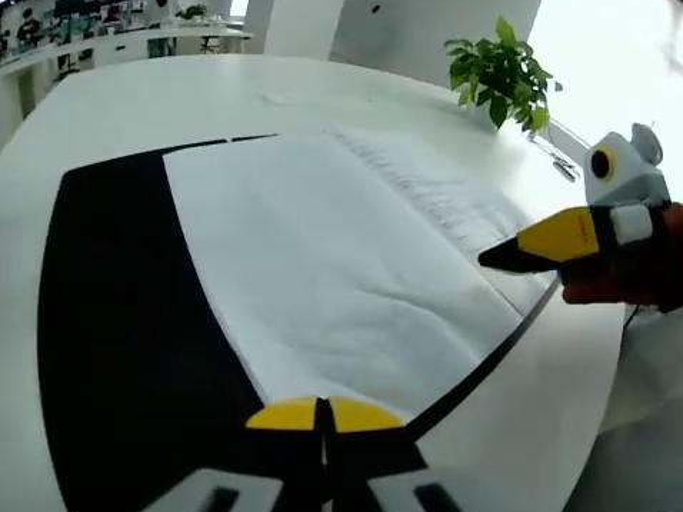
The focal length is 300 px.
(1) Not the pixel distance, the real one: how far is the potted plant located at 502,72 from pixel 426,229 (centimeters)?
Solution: Close to 80.4 cm.
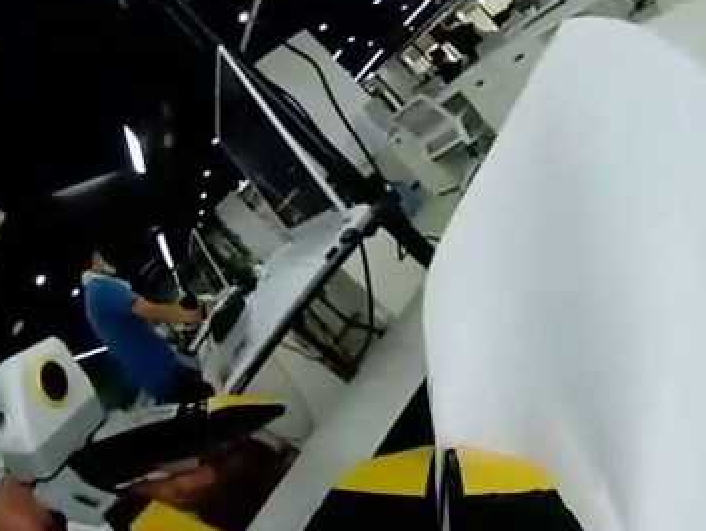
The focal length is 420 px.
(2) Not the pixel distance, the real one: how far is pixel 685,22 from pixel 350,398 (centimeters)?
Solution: Close to 83.5 cm.
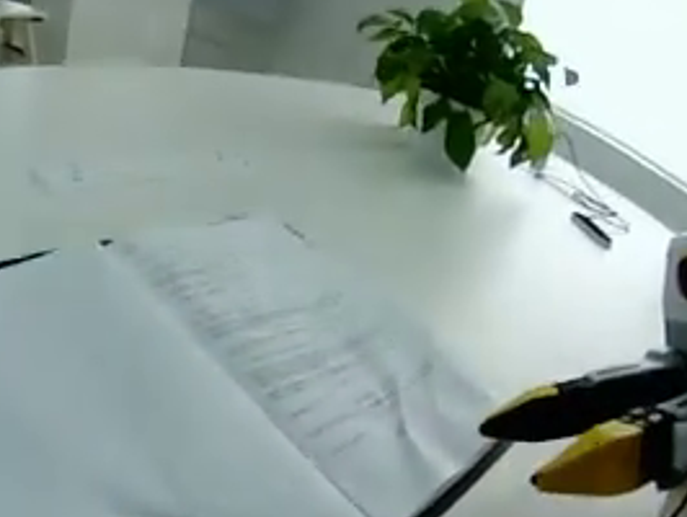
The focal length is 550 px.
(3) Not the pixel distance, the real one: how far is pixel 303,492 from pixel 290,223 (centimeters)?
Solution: Close to 33.7 cm.
